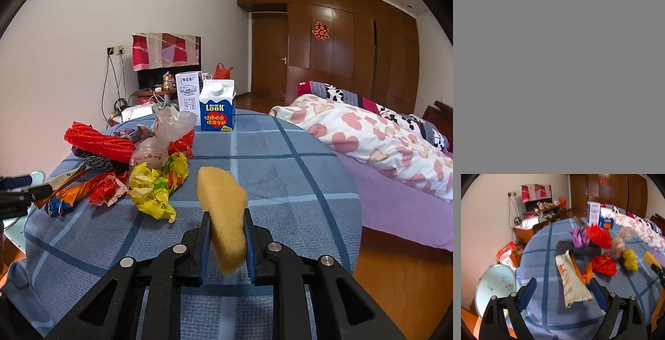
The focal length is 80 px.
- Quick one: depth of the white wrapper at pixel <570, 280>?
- 110 mm.
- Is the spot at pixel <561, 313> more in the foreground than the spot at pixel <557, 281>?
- Yes
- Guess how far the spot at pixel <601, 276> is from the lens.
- Around 168 mm.
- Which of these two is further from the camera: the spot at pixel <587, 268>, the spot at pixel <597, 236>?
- The farther one is the spot at pixel <587, 268>.
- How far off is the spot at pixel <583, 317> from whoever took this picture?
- 104 mm from the camera.
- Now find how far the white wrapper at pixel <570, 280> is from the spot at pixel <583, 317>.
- Around 75 mm, point to point.
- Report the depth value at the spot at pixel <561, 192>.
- About 2264 mm.
